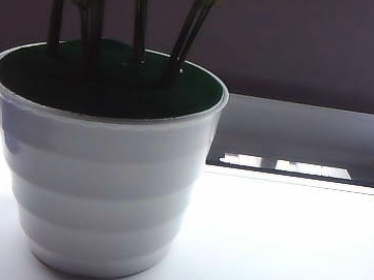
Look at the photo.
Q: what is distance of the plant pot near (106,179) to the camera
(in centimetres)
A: 28.9 cm
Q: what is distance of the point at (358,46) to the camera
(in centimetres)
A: 58.2 cm
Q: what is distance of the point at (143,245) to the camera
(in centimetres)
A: 33.1 cm
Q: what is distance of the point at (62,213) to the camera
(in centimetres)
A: 30.7 cm
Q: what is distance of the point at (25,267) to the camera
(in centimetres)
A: 34.0 cm
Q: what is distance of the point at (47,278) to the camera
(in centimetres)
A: 33.3 cm
